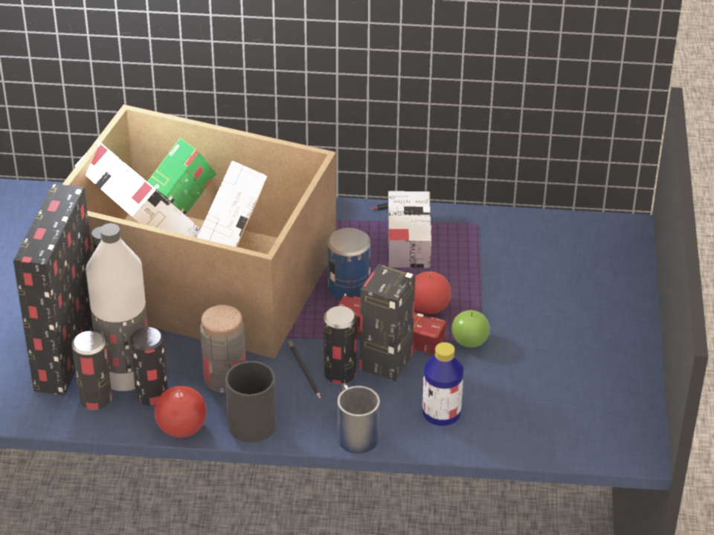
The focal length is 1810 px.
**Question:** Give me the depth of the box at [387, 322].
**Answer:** The distance between the lens and the box at [387, 322] is 2.92 meters.

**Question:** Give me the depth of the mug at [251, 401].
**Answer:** The distance between the lens and the mug at [251, 401] is 2.84 meters.

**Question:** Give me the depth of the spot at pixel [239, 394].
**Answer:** The distance between the lens and the spot at pixel [239, 394] is 2.83 meters.

